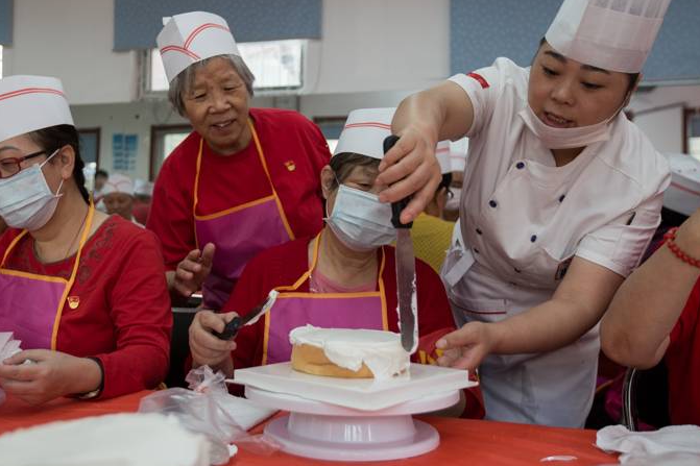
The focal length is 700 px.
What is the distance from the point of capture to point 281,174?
2406 mm

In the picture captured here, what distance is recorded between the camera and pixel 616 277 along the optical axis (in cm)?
164

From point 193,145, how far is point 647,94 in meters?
4.91

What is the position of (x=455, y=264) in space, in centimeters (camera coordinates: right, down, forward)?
(32, 10, 216)

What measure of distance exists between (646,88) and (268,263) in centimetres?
459

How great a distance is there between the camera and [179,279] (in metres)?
2.08

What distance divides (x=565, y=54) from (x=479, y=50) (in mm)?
3736

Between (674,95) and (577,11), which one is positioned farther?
(674,95)

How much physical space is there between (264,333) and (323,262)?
0.90ft

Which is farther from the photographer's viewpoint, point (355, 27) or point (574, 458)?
point (355, 27)

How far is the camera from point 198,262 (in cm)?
203

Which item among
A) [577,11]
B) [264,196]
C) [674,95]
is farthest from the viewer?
[674,95]

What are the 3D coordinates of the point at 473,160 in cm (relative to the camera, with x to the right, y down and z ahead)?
(34, -20, 192)

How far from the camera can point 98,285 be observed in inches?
70.5

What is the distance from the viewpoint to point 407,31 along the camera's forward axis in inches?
211

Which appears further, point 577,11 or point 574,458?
point 577,11

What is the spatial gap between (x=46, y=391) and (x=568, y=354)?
1.40 metres

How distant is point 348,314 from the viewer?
1877 mm

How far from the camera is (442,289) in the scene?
1.96 m

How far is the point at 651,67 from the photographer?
4899 millimetres

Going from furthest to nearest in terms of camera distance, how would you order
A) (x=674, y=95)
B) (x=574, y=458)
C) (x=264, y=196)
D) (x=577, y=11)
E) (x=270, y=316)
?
(x=674, y=95) > (x=264, y=196) > (x=270, y=316) > (x=577, y=11) > (x=574, y=458)

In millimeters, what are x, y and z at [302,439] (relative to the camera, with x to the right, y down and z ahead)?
(-81, 347, 1185)

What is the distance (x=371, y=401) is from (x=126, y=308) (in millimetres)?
888
